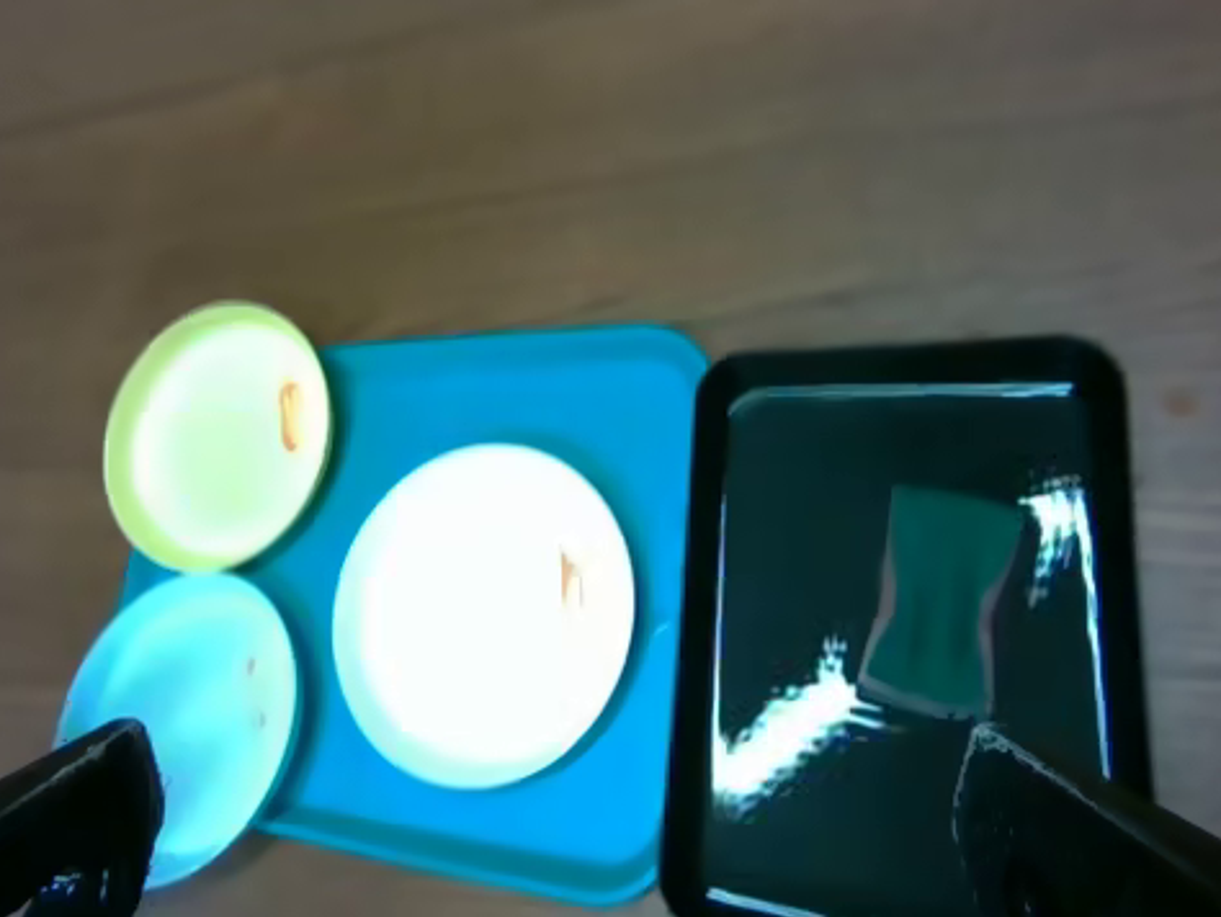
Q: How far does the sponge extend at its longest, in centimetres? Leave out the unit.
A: 10
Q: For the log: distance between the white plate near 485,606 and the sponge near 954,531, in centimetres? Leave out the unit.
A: 25
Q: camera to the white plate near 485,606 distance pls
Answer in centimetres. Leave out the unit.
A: 48
